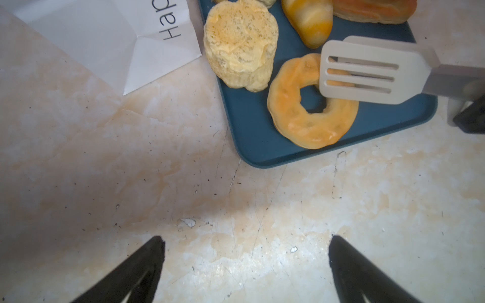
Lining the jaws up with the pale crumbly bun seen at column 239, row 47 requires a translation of zero centimetres left and ten centimetres up.
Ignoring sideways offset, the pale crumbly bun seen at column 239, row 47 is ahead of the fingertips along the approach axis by fourteen centimetres.
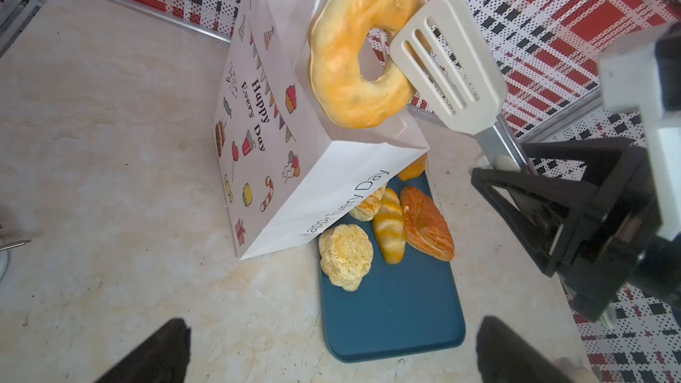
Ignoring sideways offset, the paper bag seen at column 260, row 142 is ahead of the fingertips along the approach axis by twenty-three centimetres.
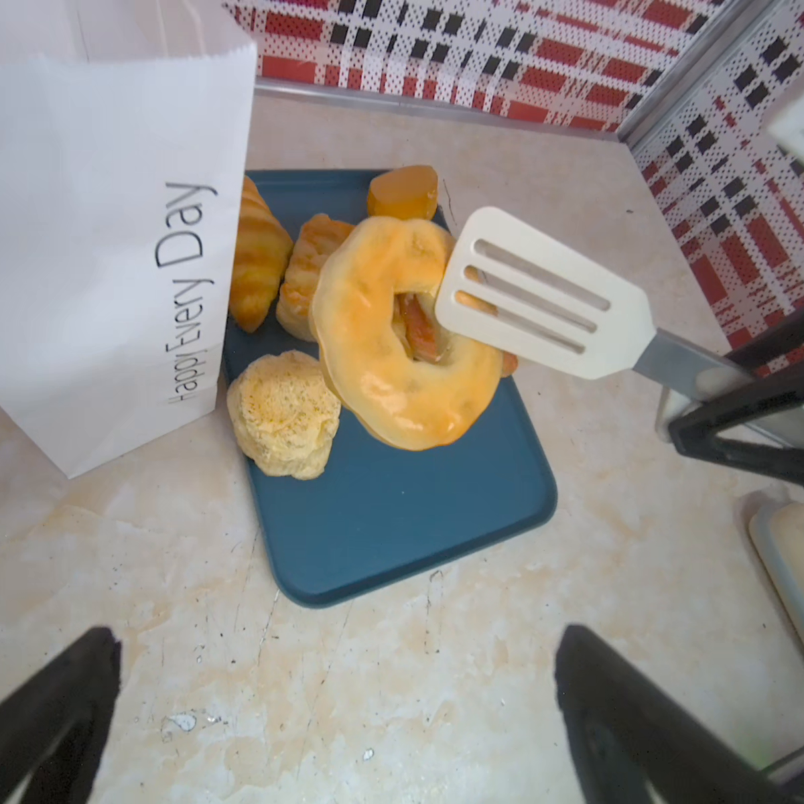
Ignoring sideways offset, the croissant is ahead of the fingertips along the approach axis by thirty-two centimetres.
